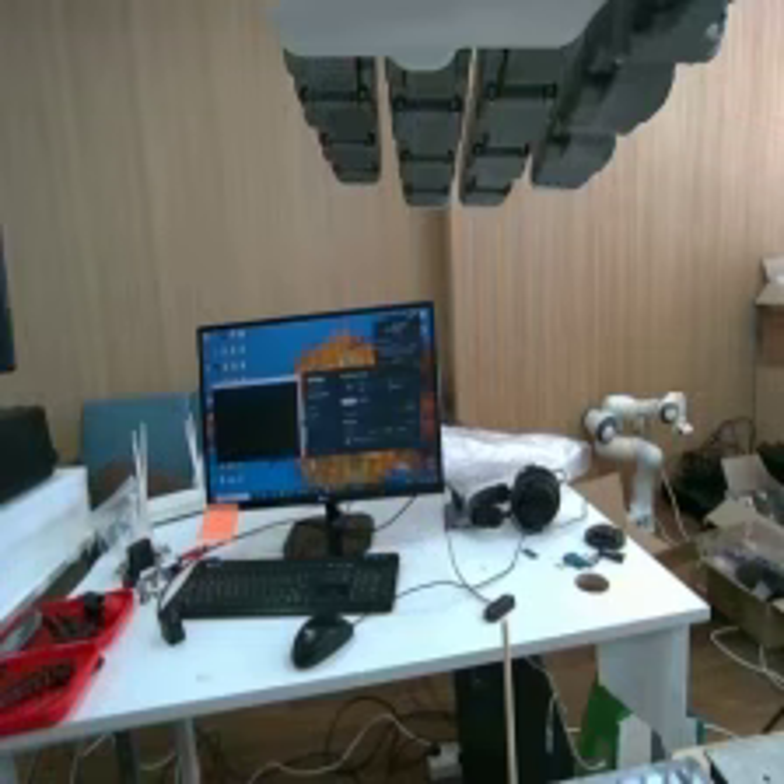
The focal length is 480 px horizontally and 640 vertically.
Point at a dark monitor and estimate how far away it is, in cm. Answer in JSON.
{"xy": [327, 411], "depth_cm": 109.3}
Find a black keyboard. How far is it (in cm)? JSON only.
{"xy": [369, 582], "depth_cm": 92.4}
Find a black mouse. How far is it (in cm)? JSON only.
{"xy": [320, 638], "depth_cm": 76.6}
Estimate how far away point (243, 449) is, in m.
1.103
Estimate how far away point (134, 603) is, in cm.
96.0
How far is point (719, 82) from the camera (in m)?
2.709
